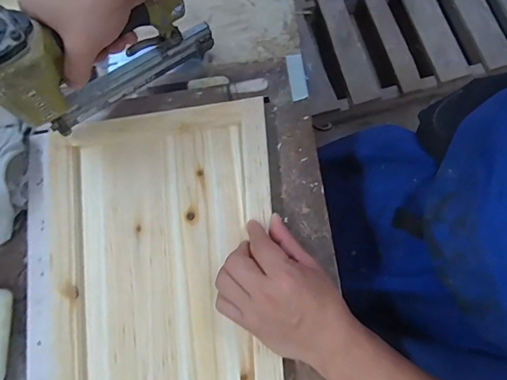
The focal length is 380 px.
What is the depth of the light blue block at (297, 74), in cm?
48.0
